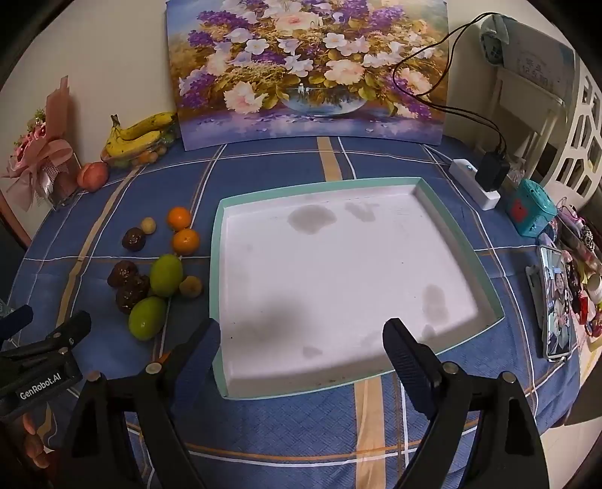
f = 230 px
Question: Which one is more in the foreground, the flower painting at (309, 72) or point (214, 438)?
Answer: Point (214, 438).

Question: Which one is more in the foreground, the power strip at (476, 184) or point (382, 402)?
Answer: Point (382, 402).

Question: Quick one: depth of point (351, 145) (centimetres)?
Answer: 40.3 centimetres.

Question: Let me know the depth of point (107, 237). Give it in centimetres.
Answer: 29.1 centimetres.

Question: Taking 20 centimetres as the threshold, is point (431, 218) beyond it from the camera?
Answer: Yes.

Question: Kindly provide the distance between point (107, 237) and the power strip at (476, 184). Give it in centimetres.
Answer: 65.0 centimetres.

